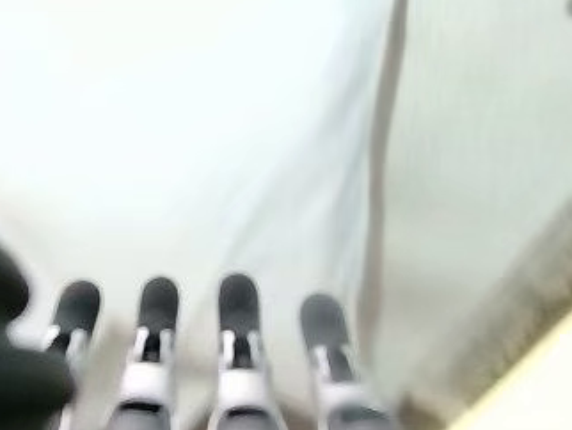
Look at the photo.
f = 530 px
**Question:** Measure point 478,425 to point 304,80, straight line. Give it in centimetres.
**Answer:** 41.9

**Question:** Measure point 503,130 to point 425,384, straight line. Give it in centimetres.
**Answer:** 23.3

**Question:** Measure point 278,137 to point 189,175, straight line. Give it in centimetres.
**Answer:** 9.0

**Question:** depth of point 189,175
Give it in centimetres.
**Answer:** 49.4

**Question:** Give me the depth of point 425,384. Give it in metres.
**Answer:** 0.523

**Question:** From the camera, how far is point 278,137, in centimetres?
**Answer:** 46.8

